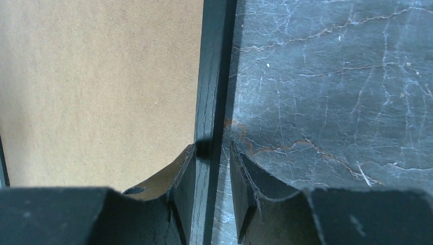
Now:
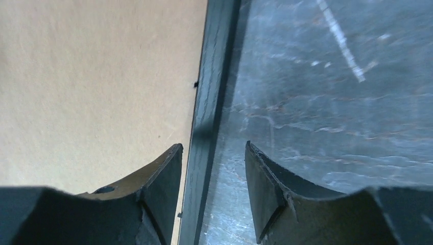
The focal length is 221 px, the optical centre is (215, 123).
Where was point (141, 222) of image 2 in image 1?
on the gripper
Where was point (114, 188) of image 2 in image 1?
on the gripper
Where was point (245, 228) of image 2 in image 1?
out of view
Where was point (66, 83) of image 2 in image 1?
hidden
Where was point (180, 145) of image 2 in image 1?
on the gripper
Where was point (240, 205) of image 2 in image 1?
out of view
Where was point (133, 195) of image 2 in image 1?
on the gripper
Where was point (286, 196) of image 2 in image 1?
on the gripper
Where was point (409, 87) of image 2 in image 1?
out of view
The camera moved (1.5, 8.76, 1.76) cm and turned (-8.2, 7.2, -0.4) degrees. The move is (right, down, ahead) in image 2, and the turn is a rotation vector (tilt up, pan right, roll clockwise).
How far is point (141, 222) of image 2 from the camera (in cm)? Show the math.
Same point in image 1: it moves with the camera, so can't triangulate
Estimated depth: about 6.7 cm
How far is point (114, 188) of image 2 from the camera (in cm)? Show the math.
Same point in image 1: it moves with the camera, so can't triangulate
Estimated depth: about 7.4 cm
